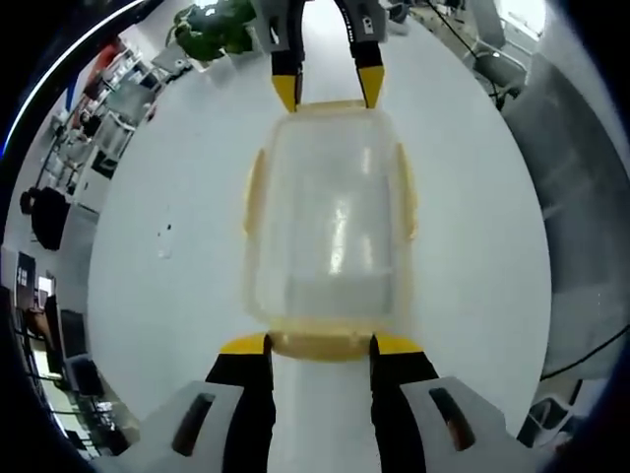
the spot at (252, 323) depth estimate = 21.7 cm
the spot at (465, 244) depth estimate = 18.9 cm
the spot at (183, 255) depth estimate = 26.7 cm
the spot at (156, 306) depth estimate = 25.8 cm
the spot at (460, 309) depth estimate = 17.3 cm
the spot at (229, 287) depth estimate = 23.5 cm
